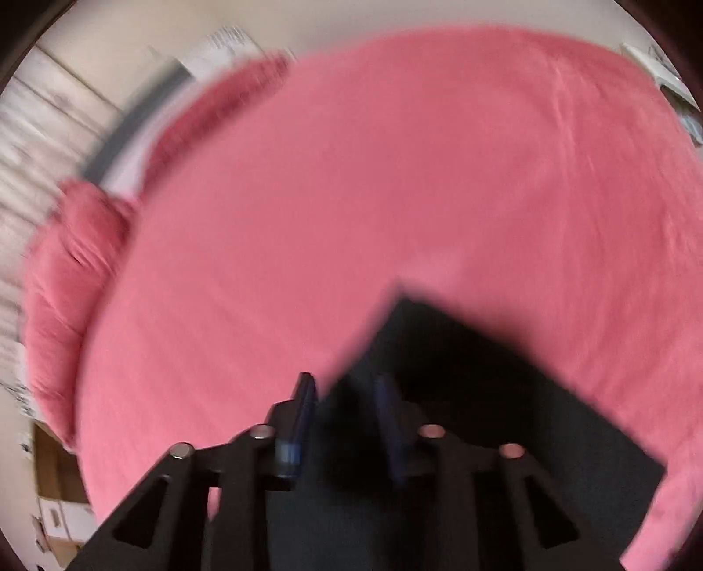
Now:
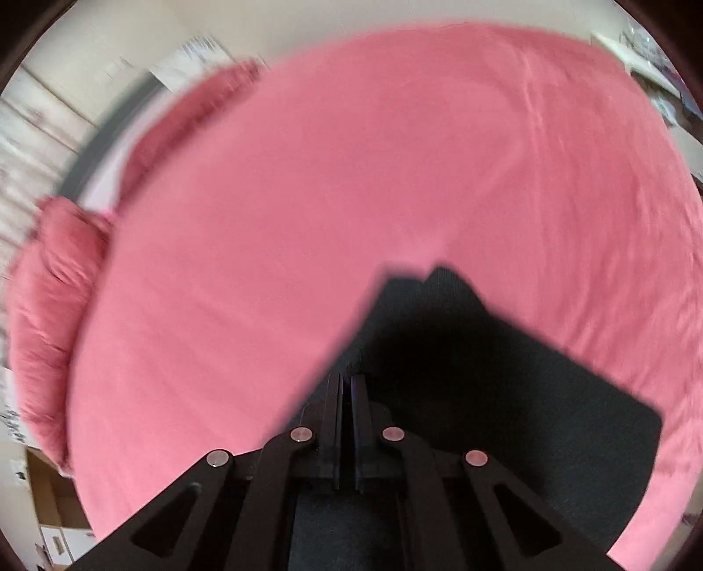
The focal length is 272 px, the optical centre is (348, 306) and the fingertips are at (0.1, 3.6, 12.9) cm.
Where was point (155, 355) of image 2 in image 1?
[167, 347]
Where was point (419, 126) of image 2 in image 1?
[446, 136]
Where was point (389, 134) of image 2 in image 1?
[416, 143]
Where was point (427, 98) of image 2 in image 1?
[454, 104]
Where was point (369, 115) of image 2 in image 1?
[396, 121]
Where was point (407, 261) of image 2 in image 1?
[419, 278]
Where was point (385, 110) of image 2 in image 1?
[412, 116]
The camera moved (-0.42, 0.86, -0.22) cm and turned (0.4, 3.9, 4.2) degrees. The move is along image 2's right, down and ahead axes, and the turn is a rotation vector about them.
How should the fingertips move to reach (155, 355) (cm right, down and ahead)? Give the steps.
In image 1: (167, 347)
Lens distortion: too large to triangulate
Depth ~ 25.0 cm
Right of the camera ~ -22.2 cm
Down from the camera ~ 5.5 cm
Offset = (right, down, depth) - fingertips = (-22.2, 5.5, 25.0) - (0.1, 3.6, 12.9) = (-22.3, 1.9, 12.1) cm
Is that point where the fingertips would close? no
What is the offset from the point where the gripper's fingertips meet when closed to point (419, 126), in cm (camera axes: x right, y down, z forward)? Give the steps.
In image 1: (446, 136)
Lens distortion: noticeable, but triangulation still works here
Without the rotation = (446, 136) rotated by (-0.4, -3.9, -4.2) degrees = (413, 136)
Disparity in y = 136 - 126 = 10 px
Pixels from centre = 136 - 306 = -170 px
Depth = (focal length * move down - pixels from centre * move ahead) / disparity = (272 * 0.86 - (-170) * (-0.22)) / 10 = (233.92 - 37.4) / 10 = 196.52 / 10 = 19.7 cm
Right of the camera ~ 6.4 cm
Down from the camera ~ -16.1 cm
Offset = (right, down, depth) - fingertips = (6.4, -16.1, 19.7) - (0.1, 3.6, 12.9) = (6.3, -19.7, 6.8) cm
Is that point where the fingertips would close? no
